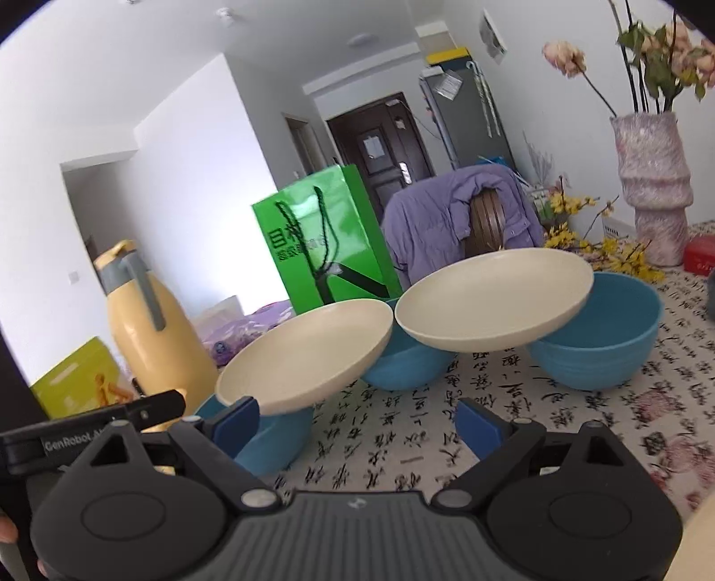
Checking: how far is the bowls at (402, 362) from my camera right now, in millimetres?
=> Approximately 310 mm.
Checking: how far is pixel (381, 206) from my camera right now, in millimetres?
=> Approximately 4576 mm.
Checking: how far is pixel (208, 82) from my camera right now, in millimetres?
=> Approximately 2155 mm.
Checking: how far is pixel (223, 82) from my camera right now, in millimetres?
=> Approximately 2143 mm.
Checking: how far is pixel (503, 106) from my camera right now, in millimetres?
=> Approximately 2000 mm.
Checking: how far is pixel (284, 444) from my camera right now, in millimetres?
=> Approximately 281 mm.
